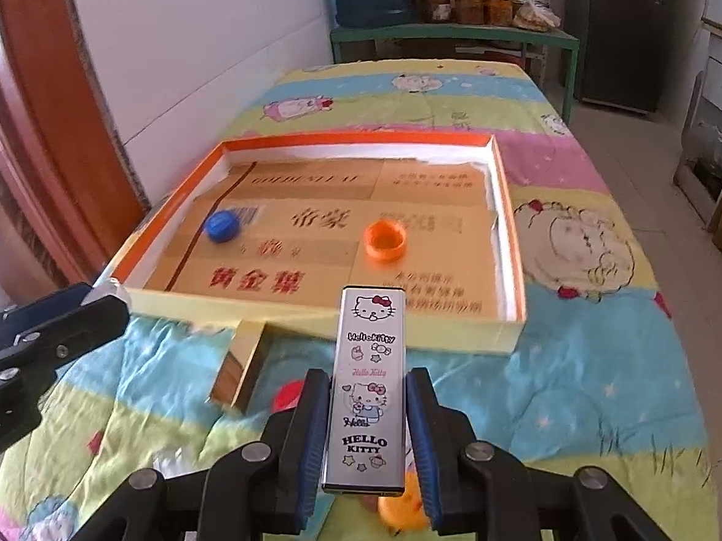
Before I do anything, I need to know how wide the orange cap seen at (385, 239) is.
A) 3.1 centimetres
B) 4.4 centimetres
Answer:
A)
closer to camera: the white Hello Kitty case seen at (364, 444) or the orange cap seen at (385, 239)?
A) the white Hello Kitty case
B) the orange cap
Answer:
A)
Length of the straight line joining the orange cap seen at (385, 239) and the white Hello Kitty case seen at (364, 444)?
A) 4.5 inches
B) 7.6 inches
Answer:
B)
